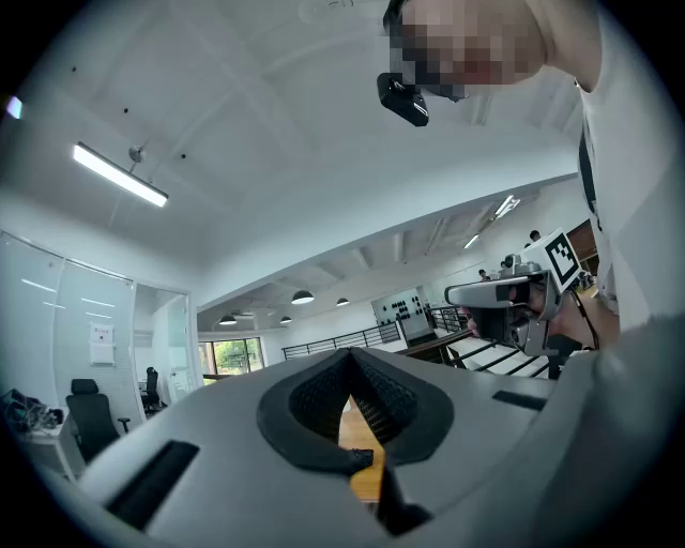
| the spot at (369, 248) vs the spot at (358, 219) nearer | spot at (358, 219) |
| Distance (the spot at (451, 181), the spot at (367, 214)) (meters) | 0.98 |
| camera depth of the spot at (436, 225) (meters) | 4.39 |
| greater camera distance (the spot at (383, 246), the spot at (367, 214)) | spot at (383, 246) |
| the spot at (213, 287) camera depth (meters) | 2.04 |
